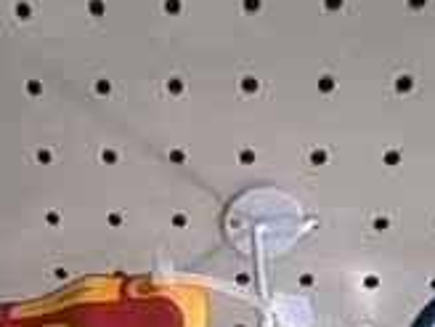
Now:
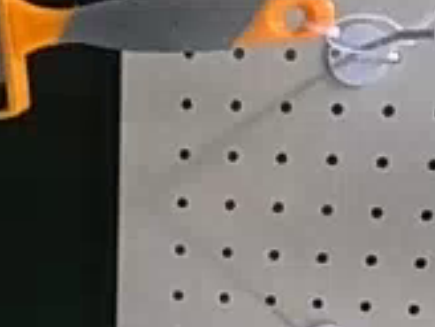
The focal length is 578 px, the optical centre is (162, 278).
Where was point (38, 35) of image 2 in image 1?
out of view
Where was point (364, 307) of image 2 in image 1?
[317, 158]
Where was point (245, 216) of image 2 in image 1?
[123, 26]
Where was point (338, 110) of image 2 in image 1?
out of view
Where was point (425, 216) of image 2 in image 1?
[414, 3]
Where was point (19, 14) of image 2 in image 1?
out of view
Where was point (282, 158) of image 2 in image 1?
out of view
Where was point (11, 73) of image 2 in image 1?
out of view
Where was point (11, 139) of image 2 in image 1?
out of view
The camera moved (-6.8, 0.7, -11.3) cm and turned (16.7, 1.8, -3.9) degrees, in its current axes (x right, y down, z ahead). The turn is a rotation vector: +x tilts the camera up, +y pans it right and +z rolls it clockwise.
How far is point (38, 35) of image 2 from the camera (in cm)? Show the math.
Match in image 1: out of view, so can't triangulate
Estimated depth ≈ 25.0 cm
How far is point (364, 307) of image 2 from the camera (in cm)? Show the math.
Match in image 1: (317, 158)
Lens distortion: small
With the camera's turn undone = (317, 158) rotated by (-16.7, -1.8, 3.9) degrees = (297, 338)
Parallax in x = 297 - 364 = -67 px
Pixels from centre = 297 - 162 = 135 px
Depth = (focal length · move right - pixels from centre · move ahead) / parallax = (578 · (-6.8) - 135 · (-11.3)) / (-67) = (-3930.4 - (-1525.5)) / (-67) = -2404.9 / (-67) = 35.9 cm
